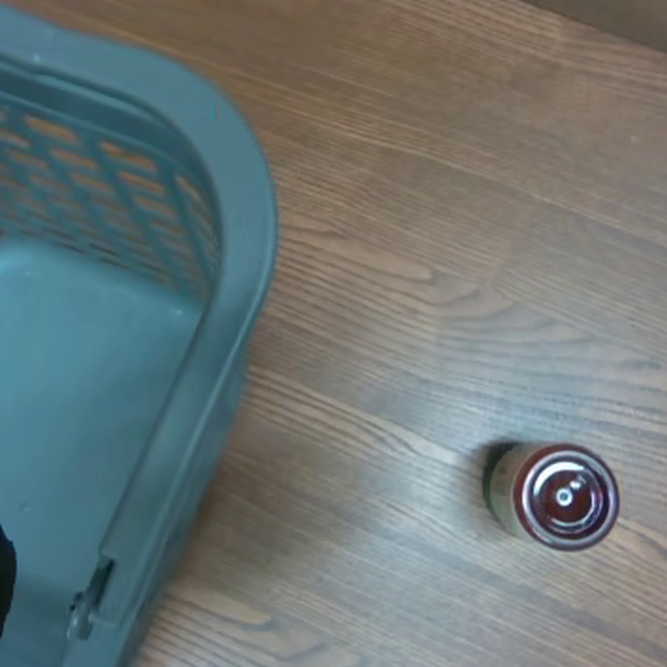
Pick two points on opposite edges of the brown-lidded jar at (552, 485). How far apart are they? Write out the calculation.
Physical size ≈ 6.0 cm
Endpoints: (552, 444), (552, 545)
Size in pixels = 545 − 444 = 101 px
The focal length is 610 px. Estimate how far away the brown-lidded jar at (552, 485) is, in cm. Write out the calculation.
Depth = focal length × physical size ÷ size in pixels = 610 × 6.0 ÷ 101 = 36.2 cm
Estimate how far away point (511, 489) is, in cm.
37.3
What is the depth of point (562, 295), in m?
0.47
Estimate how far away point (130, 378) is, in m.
0.44
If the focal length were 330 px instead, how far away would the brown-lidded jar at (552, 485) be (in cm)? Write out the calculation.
Depth = focal length × physical size ÷ size in pixels = 330 × 6.0 ÷ 101 = 19.6 cm
